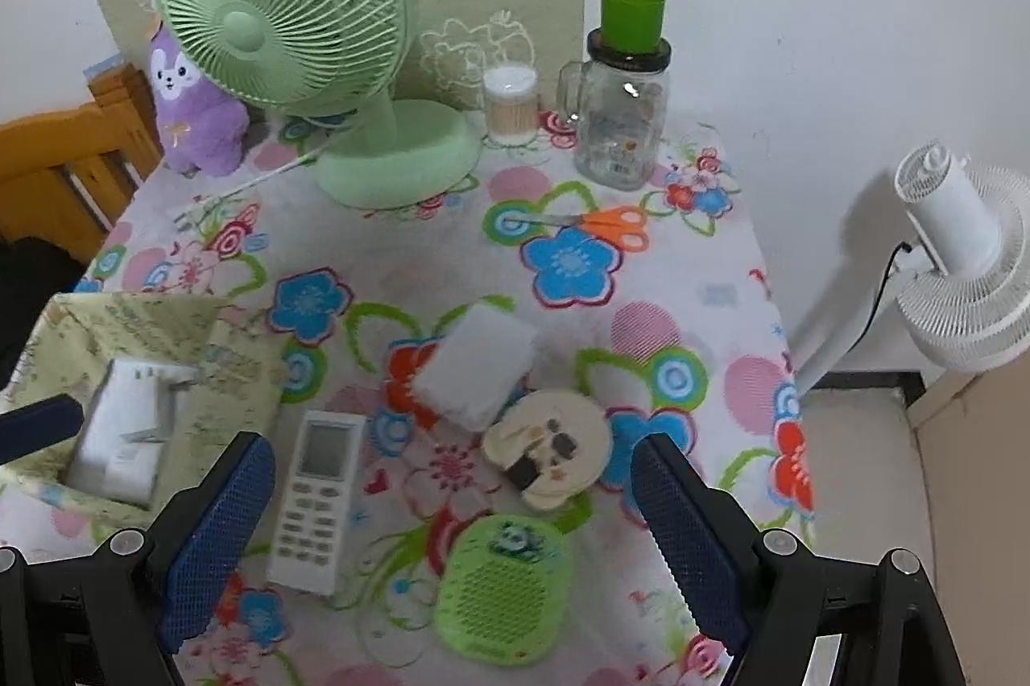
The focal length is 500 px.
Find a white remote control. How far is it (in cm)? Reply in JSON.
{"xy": [319, 500], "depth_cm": 28.5}
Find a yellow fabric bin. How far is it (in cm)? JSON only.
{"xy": [151, 332], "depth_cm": 32.3}
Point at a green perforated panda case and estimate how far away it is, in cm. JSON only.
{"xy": [506, 590], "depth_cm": 25.2}
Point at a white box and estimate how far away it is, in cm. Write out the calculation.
Pixel: (477, 365)
Opposite edges: (442, 416), (513, 313)
Size in the image = sqrt((513 - 442)**2 + (416 - 313)**2) = 125 px
Actual size ~ 8.5 cm
Depth = focal length * actual size / size in the image = 500 * 8.5 / 125 = 34.0 cm
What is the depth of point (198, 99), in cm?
46.8
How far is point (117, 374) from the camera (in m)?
0.37
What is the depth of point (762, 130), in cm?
50.5
